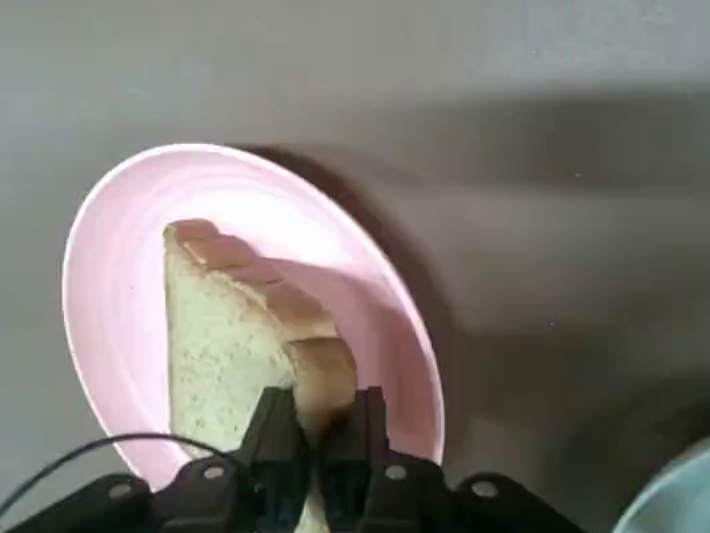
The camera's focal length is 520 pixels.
### Let me know whether the surface at (470, 32) is farther from the camera than 10 inches. Write 1 for yes and 0 for no.
0

### Please tell me the depth of the surface at (4, 71) as seen from the camera. Answer in inches. Use a full sentence.
In this image, the depth of the surface at (4, 71) is roughly 10.7 inches.

### Which is nearer in depth, the surface at (698, 65) or the surface at (394, 5)? Use a full sentence.
Comparing the surface at (698, 65) with the surface at (394, 5), the nearer to the camera is the surface at (698, 65).

### Could you figure out which of the surface at (634, 524) and the surface at (116, 197) is farther away? Use a full sentence.
Of the surface at (634, 524) and the surface at (116, 197), the one farther from the camera is the surface at (116, 197).

### Estimate the camera's range to the surface at (308, 124). Answer in inches. Use a full sentence.
By my estimate, the surface at (308, 124) is 8.0 inches from the camera.

